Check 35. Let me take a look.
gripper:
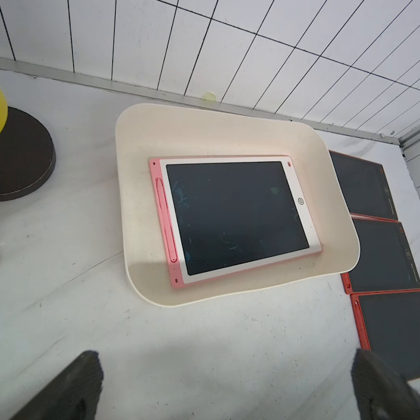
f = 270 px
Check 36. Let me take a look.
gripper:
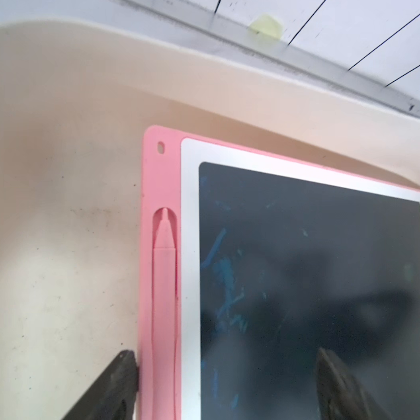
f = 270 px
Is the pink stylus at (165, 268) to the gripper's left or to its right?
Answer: left
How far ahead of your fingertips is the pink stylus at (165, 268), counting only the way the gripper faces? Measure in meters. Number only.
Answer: 0.023
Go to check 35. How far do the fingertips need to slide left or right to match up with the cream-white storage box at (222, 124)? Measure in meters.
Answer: right: 0.006
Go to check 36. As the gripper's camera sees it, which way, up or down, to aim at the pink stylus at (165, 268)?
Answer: up
